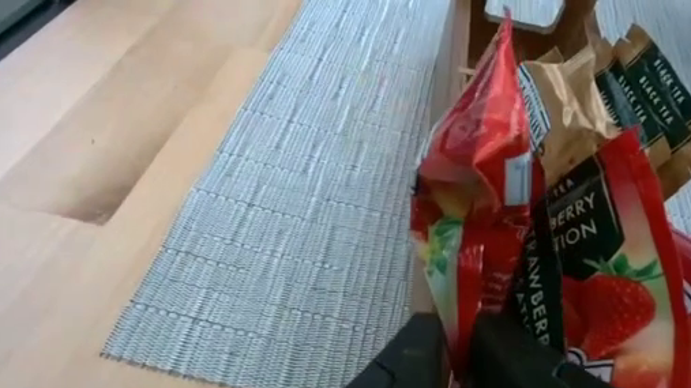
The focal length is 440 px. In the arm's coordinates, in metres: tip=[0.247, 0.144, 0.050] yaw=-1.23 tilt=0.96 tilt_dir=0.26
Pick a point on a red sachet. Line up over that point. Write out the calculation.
Red sachet: at (472, 177)
Going straight down, the gripper lands at: (454, 322)
Offset right in the picture ~ 0.000 m
Offset up in the picture ~ 0.023 m
Picture right, in the arm's axes = (cos(yaw), sin(yaw)) = (cos(-1.23), sin(-1.23)) = (0.334, -0.942)
Picture up, in the arm's axes = (-sin(yaw), cos(yaw)) = (0.942, 0.334)
Move = offset right * picture right + offset up * picture up = 0.000 * (0.334, -0.942) + 0.023 * (0.942, 0.334) = (0.022, 0.008) m
New position = tip + move = (0.247, 0.144) + (0.022, 0.008) = (0.269, 0.152) m
Distance to move = sqrt(0.022**2 + 0.008**2) = 0.023 m
Lined up already (within 0.02 m)? 0.023 >= 0.02, so no
